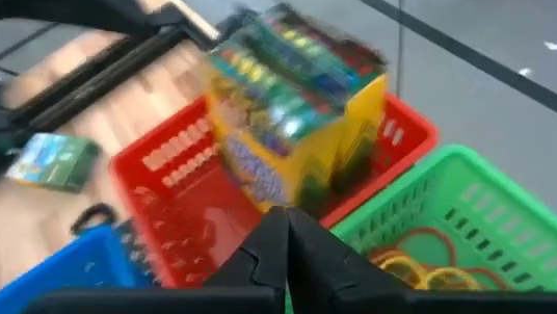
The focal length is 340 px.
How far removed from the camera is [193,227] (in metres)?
0.23

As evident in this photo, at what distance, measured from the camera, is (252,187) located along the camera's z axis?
0.21 m

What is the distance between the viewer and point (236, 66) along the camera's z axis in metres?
0.15

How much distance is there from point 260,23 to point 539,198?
1317 millimetres

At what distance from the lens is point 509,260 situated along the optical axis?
0.17 metres

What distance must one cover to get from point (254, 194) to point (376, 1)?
5.888 ft

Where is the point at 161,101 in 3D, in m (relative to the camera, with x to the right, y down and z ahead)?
(-0.171, -0.081, 0.482)

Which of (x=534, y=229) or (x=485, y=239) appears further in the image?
(x=485, y=239)

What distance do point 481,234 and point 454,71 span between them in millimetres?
1466

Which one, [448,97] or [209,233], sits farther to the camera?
[448,97]

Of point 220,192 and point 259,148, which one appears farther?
point 220,192

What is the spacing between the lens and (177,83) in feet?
1.62

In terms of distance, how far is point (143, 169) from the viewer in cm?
20.9

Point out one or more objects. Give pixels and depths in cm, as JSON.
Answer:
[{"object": "green basket", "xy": [495, 228], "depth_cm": 16.8}]

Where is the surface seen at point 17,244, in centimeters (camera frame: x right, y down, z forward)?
(-33.6, 11.3, 40.6)

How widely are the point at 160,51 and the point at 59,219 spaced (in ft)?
0.95

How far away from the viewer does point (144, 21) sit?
0.17 m

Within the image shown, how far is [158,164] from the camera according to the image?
0.707 ft
